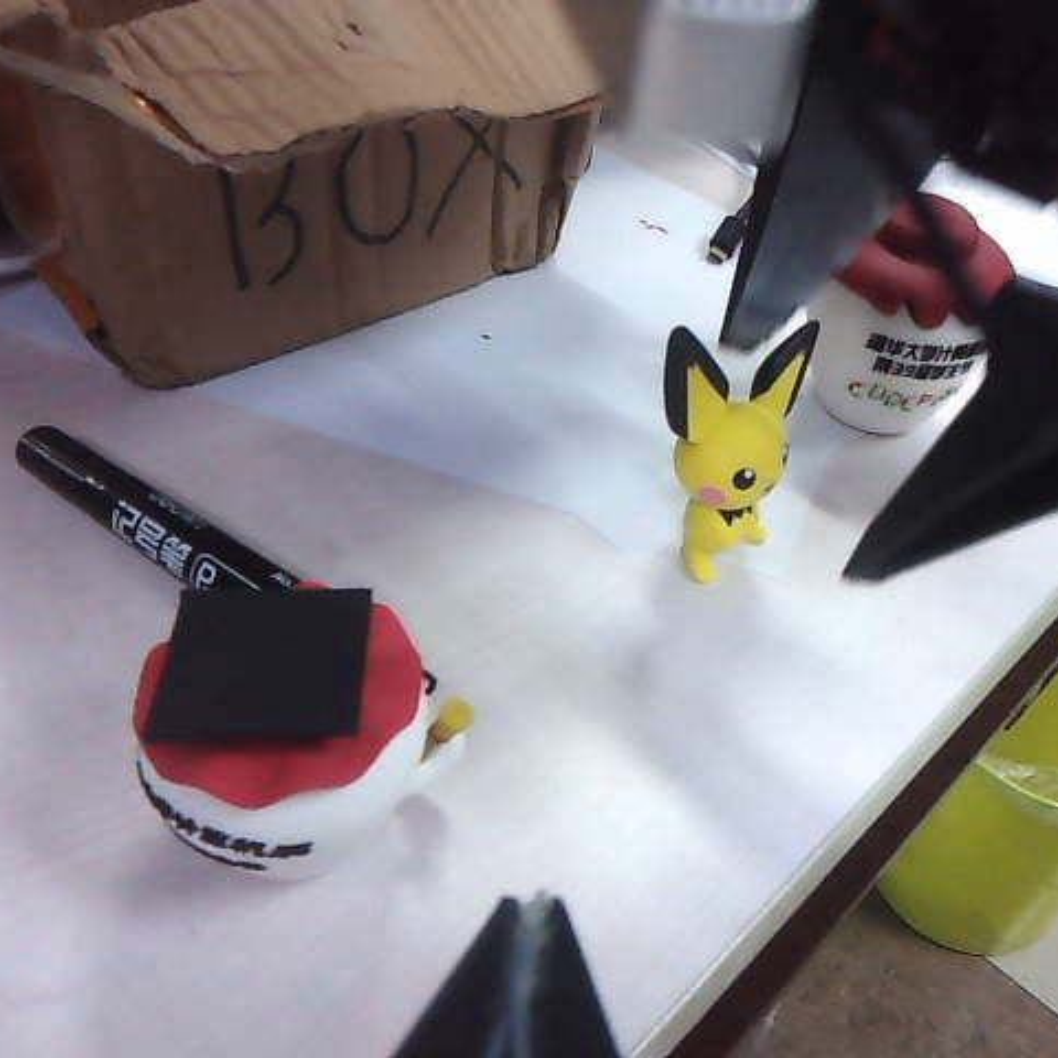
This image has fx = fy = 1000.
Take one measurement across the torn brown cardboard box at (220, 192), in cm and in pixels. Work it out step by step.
Real span: about 19.7 cm
Opposite edges: (3, 192), (571, 192)
Span in the image = 571 - 3 = 568 px
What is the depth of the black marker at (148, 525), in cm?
25.8
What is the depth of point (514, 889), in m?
0.212
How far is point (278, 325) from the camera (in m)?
0.341
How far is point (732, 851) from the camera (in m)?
0.224
